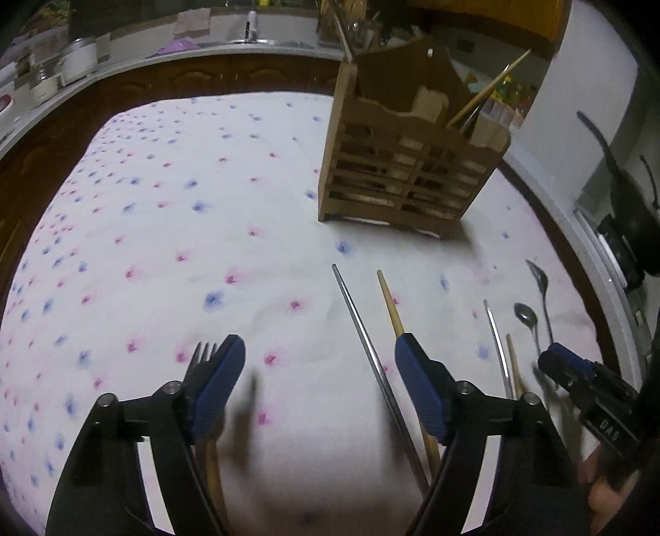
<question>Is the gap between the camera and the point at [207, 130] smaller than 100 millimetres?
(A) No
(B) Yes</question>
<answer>A</answer>
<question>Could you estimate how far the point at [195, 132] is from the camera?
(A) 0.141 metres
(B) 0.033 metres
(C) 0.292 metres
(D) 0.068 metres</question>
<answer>C</answer>
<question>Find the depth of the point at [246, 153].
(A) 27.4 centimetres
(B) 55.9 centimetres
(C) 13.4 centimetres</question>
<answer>A</answer>
